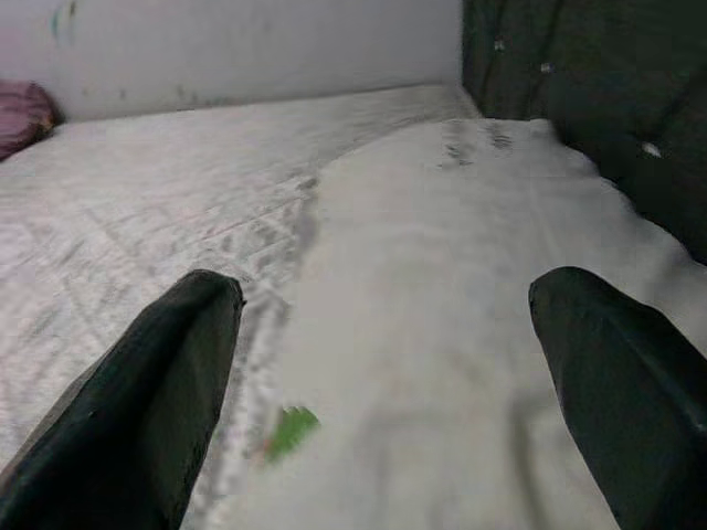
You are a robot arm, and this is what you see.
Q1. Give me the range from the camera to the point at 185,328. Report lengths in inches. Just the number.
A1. 3

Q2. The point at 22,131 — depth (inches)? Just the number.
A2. 48

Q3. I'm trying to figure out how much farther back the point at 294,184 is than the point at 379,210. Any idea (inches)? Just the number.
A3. 17

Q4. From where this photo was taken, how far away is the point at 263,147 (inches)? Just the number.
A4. 39

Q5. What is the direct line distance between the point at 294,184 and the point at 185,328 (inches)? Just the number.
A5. 29

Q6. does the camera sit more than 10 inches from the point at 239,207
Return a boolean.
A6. True

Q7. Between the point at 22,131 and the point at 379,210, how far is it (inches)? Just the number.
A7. 51

